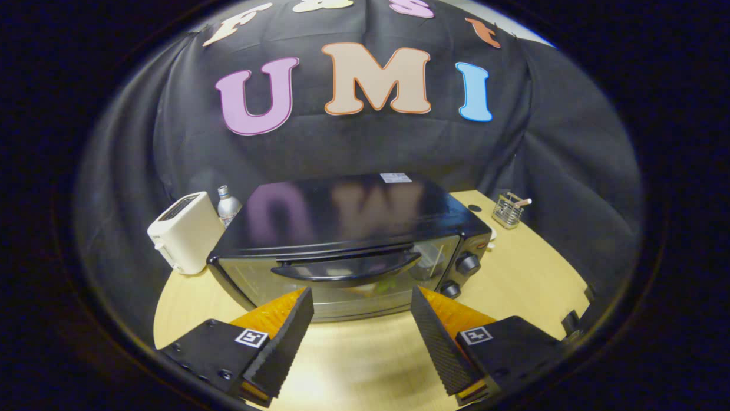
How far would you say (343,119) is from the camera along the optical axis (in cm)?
54.3

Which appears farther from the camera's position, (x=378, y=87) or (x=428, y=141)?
(x=428, y=141)

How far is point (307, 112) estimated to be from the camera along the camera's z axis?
512mm

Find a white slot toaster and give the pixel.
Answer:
(184,230)

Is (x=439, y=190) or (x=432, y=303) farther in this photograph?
(x=439, y=190)

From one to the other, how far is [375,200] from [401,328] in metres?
0.238

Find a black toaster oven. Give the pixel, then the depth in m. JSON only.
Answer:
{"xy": [349, 230], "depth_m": 0.189}

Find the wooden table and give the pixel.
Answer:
(526, 278)

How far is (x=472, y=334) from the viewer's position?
0.057 m

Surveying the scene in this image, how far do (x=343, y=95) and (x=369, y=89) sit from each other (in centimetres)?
8.1

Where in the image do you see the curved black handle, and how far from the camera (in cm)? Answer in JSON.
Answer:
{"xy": [349, 269], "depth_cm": 15.5}

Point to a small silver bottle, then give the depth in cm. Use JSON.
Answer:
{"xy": [228, 204], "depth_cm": 34.9}

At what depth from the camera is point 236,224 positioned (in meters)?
0.194

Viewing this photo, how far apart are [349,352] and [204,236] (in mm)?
440

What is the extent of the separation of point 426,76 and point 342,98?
1.000 feet

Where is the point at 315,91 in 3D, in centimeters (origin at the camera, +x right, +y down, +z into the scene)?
(-14.9, -39.8, 47.6)

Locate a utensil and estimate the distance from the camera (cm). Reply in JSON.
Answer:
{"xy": [508, 209], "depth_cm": 49.3}

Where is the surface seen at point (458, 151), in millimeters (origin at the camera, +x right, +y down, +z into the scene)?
(353, -241, 652)

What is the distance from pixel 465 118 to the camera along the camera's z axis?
1.914 ft

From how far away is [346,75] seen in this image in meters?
0.454

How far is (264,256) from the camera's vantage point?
0.500ft

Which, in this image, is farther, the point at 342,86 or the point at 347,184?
the point at 342,86

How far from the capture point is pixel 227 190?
1.152 feet
